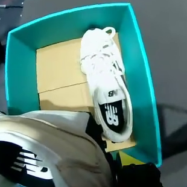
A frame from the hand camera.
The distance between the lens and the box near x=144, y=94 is 0.246 meters.
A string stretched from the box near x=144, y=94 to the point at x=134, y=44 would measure 0.110 meters.
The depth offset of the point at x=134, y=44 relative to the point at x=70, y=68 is -0.114 meters.
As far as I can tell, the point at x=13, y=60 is 0.262 meters from the camera.
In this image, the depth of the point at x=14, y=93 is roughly 0.259 meters.
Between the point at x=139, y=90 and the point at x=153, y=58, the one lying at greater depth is the point at x=153, y=58.
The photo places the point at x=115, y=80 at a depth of 0.258 meters.
